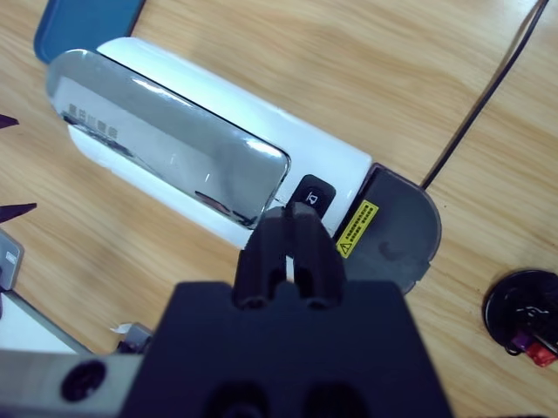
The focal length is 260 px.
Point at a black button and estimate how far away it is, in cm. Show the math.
Position in the image: (316, 193)
Edges: (298, 187), (330, 204)
Apparent size = sqrt((330 - 298)^2 + (204 - 187)^2) = 36 px
Real size: about 2.0 cm
Distance = focal length * real size / apparent size = 260 * 2.0 / 36 = 14.4 cm
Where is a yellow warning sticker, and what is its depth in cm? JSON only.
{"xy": [367, 211], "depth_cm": 19.0}
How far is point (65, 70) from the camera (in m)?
0.16
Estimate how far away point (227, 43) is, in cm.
36.0
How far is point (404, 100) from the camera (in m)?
0.33
